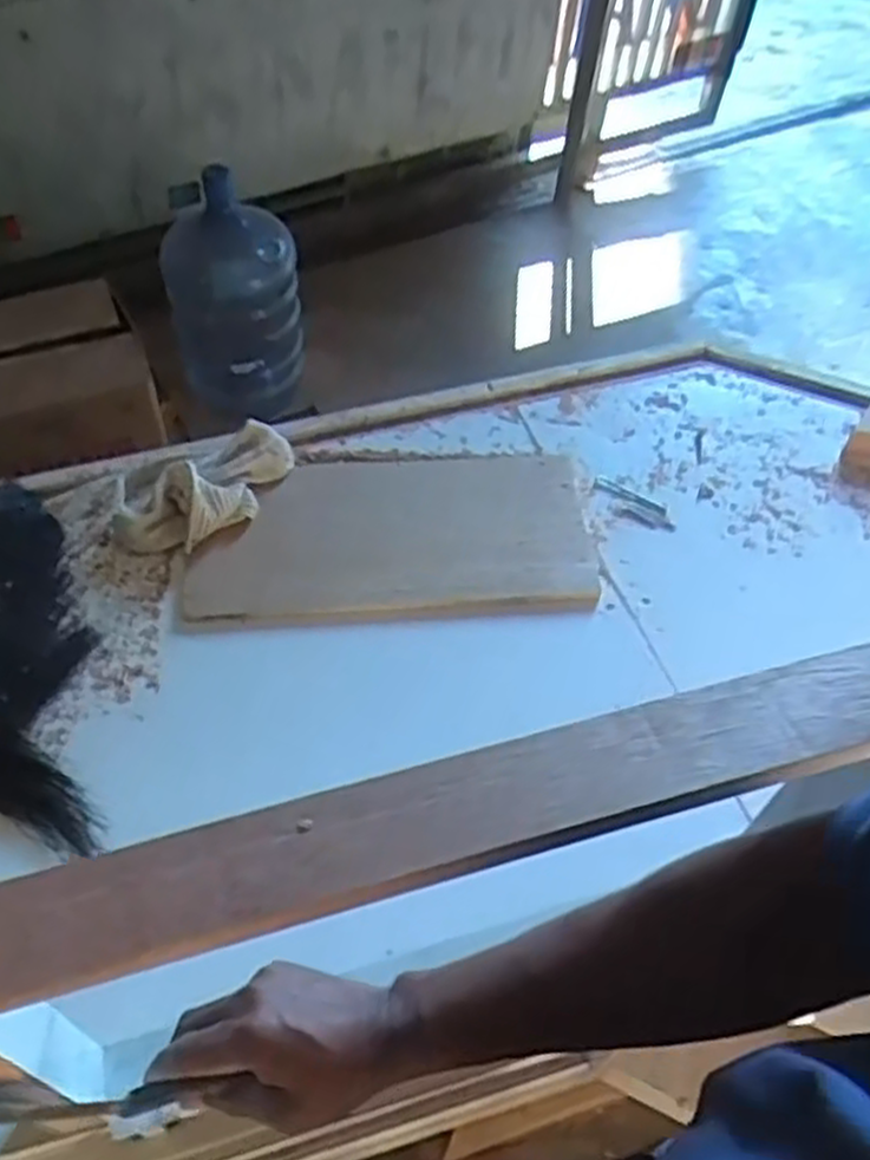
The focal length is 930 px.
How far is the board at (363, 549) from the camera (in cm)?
84.2
